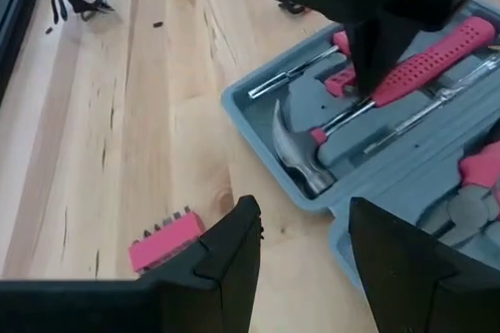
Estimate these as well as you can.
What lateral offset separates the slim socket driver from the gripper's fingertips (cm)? Left by 0.8 cm.
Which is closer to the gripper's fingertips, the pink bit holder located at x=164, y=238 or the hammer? The hammer.
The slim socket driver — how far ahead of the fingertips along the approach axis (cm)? Around 15.6 cm.
